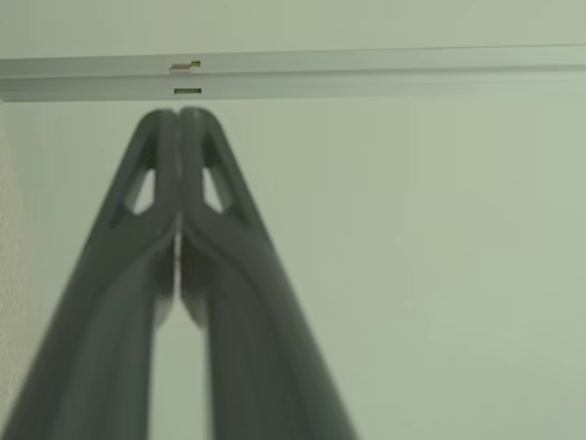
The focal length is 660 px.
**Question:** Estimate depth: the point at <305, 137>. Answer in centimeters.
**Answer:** 88.7cm.

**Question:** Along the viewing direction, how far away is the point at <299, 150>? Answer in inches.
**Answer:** 35.5in.

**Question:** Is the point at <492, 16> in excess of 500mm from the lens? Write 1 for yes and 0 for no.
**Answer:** 1

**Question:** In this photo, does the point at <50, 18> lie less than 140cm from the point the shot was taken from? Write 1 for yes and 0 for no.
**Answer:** 1

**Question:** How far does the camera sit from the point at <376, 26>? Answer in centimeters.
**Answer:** 77.8cm.

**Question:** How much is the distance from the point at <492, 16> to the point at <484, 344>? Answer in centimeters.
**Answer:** 63.8cm.

